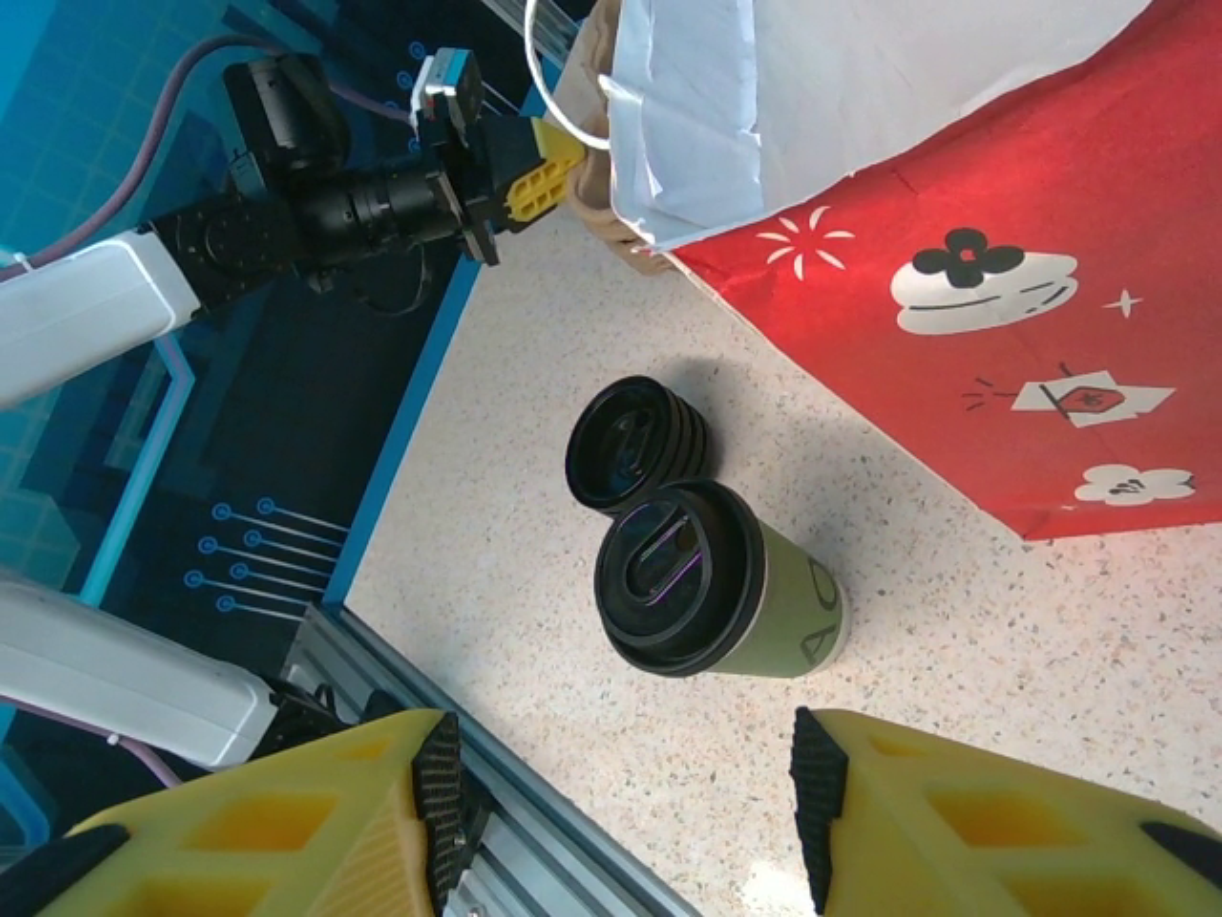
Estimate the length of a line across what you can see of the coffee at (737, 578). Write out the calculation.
Physical span: about 11.9 cm
Edge pixels: (594, 576), (835, 580)
Apparent span = sqrt((835 - 594)^2 + (580 - 576)^2) = 241 px
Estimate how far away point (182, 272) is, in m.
0.428
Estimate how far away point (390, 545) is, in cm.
75.3
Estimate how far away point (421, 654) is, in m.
0.650
